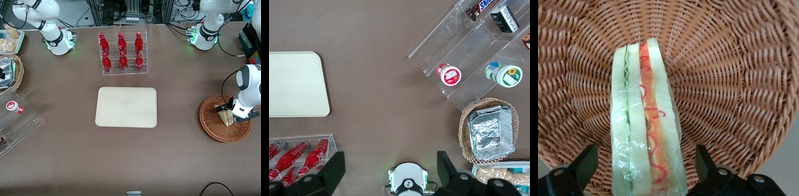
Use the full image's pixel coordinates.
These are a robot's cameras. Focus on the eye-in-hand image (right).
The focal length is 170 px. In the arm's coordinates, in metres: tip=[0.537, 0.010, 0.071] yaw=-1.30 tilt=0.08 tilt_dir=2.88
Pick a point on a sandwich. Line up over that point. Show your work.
Sandwich: pixel (646, 126)
Spot straight below the gripper: (648, 147)
Error right in the picture ~ 0.004 m
Error up in the picture ~ 0.036 m
Picture right, in the arm's axes = (cos(yaw), sin(yaw)) = (cos(-1.30), sin(-1.30)) = (0.267, -0.964)
Picture up, in the arm's axes = (-sin(yaw), cos(yaw)) = (0.964, 0.267)
Move = error right * picture right + error up * picture up = 0.004 * (0.267, -0.964) + 0.036 * (0.964, 0.267) = (0.036, 0.006) m
New position = tip + move = (0.537, 0.010) + (0.036, 0.006) = (0.573, 0.016) m
Distance to move = sqrt(0.036**2 + 0.006**2) = 0.036 m
Lined up to begin with (within 0.02 m)? 0.036 >= 0.02, so no
